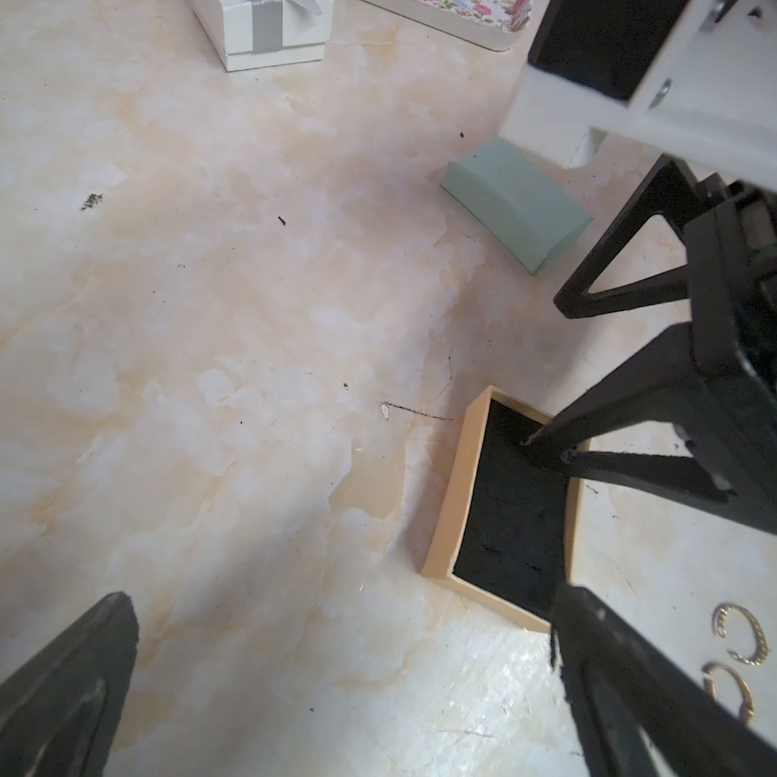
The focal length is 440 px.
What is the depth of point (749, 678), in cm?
18.2
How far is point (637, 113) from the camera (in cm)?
11.2
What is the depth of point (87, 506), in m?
0.165
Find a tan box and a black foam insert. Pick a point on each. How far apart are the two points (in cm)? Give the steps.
Tan box: pixel (454, 513), depth: about 17.4 cm
Black foam insert: pixel (510, 559), depth: about 16.1 cm
Gap across the image: about 2.1 cm
Depth gap = 17.4 - 16.1 = 1.3 cm
Distance = sqrt(gap across the image^2 + depth gap^2) = sqrt(2.1^2 + 1.3^2) = 2.5 cm
